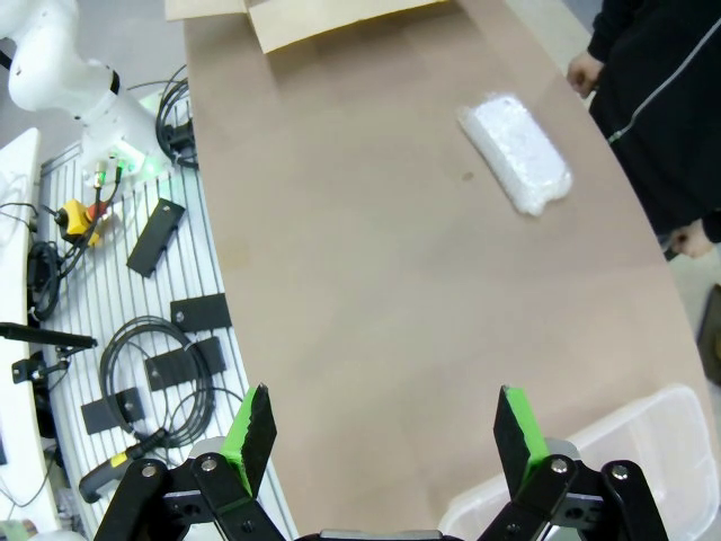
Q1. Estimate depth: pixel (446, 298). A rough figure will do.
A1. Pixel (446, 298) sits about 49 cm away.

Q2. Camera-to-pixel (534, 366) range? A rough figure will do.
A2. It's 46 cm away.

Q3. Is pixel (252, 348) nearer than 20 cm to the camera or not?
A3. No.

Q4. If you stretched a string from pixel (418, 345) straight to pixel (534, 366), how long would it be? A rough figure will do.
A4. 15 cm

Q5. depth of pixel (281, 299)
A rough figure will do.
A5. It's 51 cm away.

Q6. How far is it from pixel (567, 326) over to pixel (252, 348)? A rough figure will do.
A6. They're about 40 cm apart.

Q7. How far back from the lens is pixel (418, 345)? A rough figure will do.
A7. Estimated at 48 cm.

